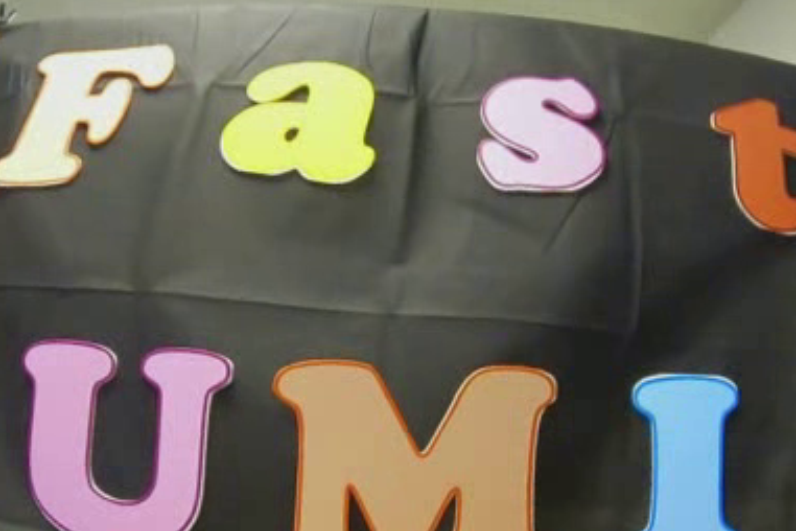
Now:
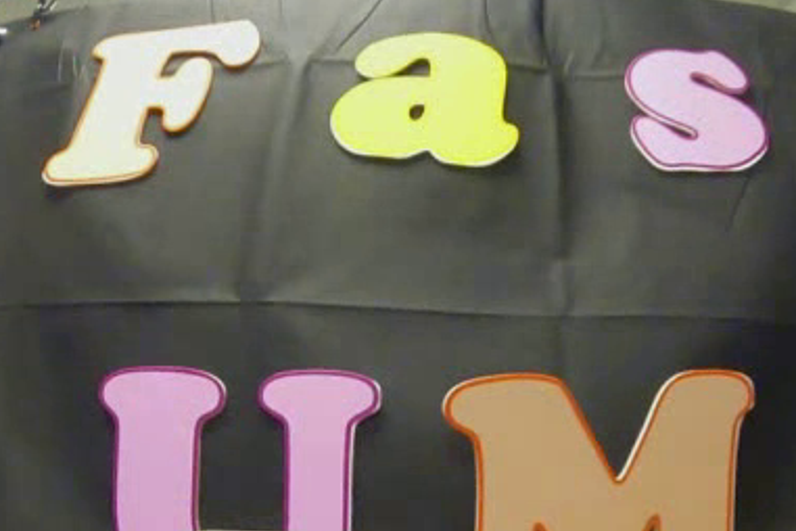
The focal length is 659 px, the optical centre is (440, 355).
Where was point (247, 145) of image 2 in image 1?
[152, 157]
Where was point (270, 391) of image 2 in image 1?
[150, 364]
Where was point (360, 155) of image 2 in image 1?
[241, 171]
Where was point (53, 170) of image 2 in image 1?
out of view
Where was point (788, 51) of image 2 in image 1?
[648, 78]
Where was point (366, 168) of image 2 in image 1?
[246, 181]
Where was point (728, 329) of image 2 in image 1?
[538, 332]
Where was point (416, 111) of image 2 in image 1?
[291, 133]
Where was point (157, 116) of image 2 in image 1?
[84, 129]
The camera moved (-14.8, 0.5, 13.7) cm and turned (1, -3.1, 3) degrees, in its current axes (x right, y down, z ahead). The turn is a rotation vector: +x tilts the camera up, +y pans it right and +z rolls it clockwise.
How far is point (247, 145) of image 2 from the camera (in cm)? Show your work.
In image 1: (152, 157)
Lens distortion: too large to triangulate
Depth ≈ 73.6 cm
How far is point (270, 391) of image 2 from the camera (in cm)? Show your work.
In image 1: (150, 364)
Lens distortion: too large to triangulate
Depth ≈ 63.9 cm
